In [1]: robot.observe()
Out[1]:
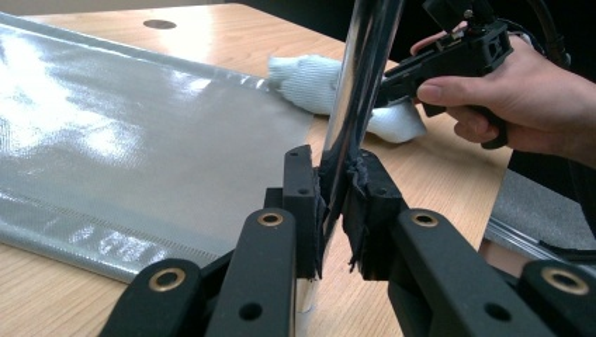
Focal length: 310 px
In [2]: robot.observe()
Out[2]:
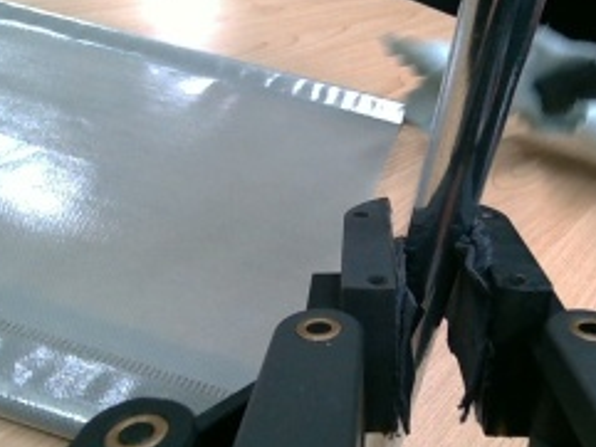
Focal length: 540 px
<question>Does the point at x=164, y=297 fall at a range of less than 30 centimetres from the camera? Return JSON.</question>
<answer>{"answer": true}</answer>
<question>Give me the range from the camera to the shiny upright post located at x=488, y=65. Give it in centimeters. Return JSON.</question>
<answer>{"answer_cm": 7.4}</answer>
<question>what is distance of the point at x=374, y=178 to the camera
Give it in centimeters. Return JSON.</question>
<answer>{"answer_cm": 28.9}</answer>
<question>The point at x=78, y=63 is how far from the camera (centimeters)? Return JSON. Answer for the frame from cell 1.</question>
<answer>{"answer_cm": 33.1}</answer>
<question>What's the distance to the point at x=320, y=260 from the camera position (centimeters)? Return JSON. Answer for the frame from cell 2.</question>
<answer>{"answer_cm": 23.3}</answer>
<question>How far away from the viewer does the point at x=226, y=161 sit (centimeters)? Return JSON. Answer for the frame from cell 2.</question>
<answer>{"answer_cm": 28.7}</answer>
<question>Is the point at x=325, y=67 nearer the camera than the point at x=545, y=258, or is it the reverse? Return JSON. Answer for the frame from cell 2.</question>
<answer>{"answer": "point at x=545, y=258"}</answer>
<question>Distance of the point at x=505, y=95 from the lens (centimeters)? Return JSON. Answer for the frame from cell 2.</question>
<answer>{"answer_cm": 7.6}</answer>
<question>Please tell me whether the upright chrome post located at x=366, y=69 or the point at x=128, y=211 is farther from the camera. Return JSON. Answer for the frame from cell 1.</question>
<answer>{"answer": "point at x=128, y=211"}</answer>
